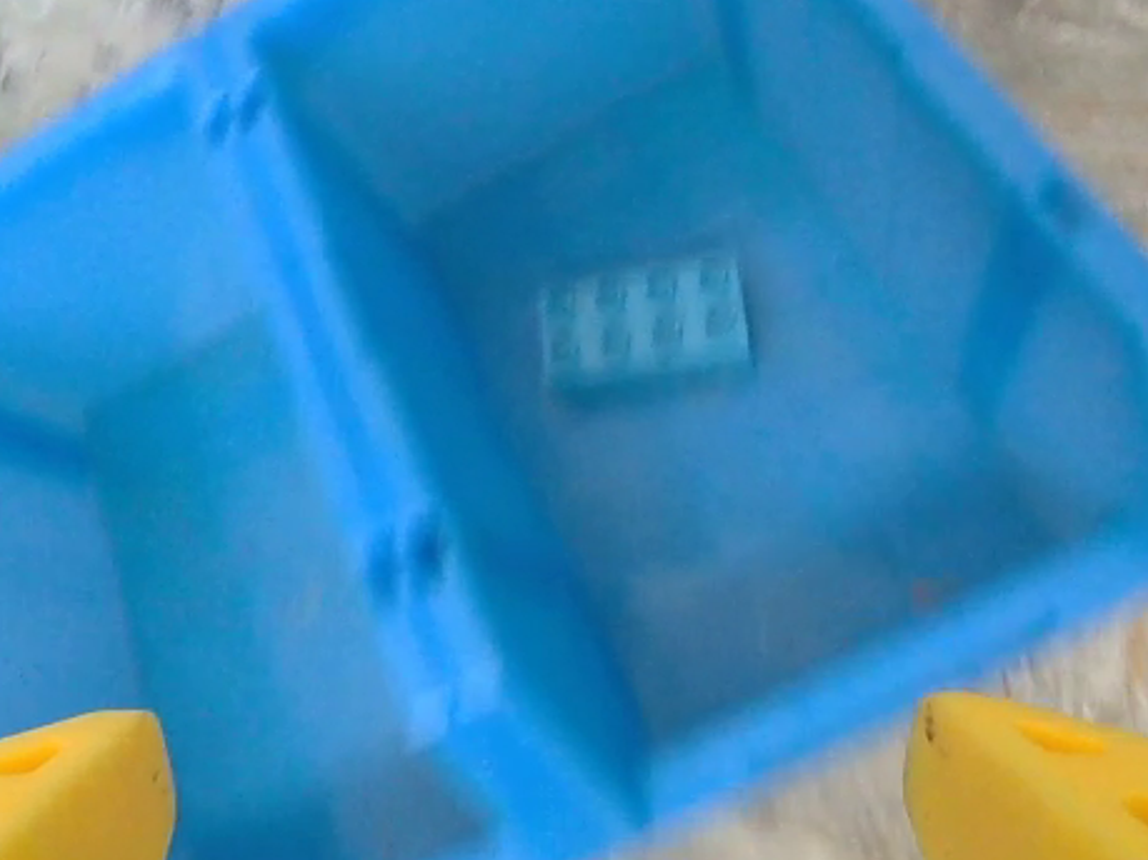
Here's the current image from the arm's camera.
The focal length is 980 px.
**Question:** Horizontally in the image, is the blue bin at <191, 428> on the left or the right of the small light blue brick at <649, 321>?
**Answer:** left

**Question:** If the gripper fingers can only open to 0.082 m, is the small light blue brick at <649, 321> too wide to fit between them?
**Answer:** no

